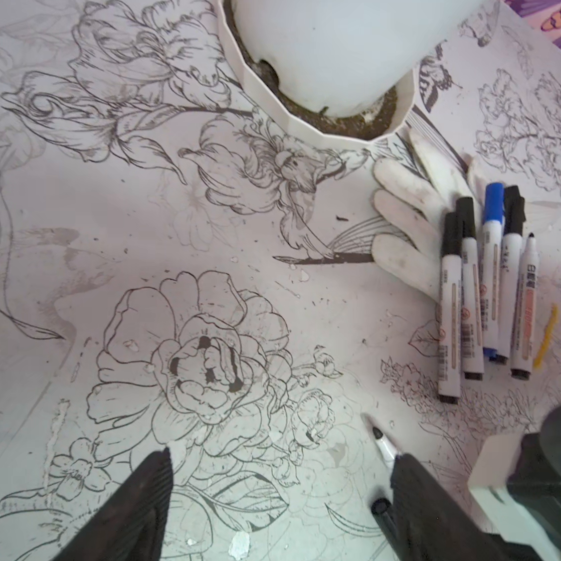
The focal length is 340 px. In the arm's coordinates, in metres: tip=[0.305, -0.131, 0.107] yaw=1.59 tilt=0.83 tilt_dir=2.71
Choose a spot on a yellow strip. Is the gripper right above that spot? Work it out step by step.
Yellow strip: pixel (547, 334)
Where the gripper would land: (205, 427)
Gap right in the picture ~ 0.297 m
Gap up in the picture ~ 0.058 m
Picture right, in the arm's axes = (cos(yaw), sin(yaw)) = (cos(1.59), sin(1.59)) = (-0.019, 1.000)
Picture up, in the arm's axes = (-sin(yaw), cos(yaw)) = (-1.000, -0.019)
Move = gap right * picture right + gap up * picture up = 0.297 * (-0.019, 1.000) + 0.058 * (-1.000, -0.019) = (-0.064, 0.296) m
Target = tip + move = (0.305, -0.131) + (-0.064, 0.296) = (0.241, 0.165) m
Length of the move = sqrt((-0.064)**2 + 0.296**2) = 0.303 m
Lined up (within 0.02 m)? 0.303 >= 0.02, so no
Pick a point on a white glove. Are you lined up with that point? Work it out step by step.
White glove: pixel (408, 262)
Where the gripper would land: (205, 427)
Gap right in the picture ~ 0.145 m
Gap up in the picture ~ 0.102 m
Picture right, in the arm's axes = (cos(yaw), sin(yaw)) = (cos(1.59), sin(1.59)) = (-0.019, 1.000)
Picture up, in the arm's axes = (-sin(yaw), cos(yaw)) = (-1.000, -0.019)
Move = gap right * picture right + gap up * picture up = 0.145 * (-0.019, 1.000) + 0.102 * (-1.000, -0.019) = (-0.105, 0.143) m
Target = tip + move = (0.305, -0.131) + (-0.105, 0.143) = (0.200, 0.012) m
Length of the move = sqrt((-0.105)**2 + 0.143**2) = 0.177 m
Lined up (within 0.02 m)? 0.177 >= 0.02, so no
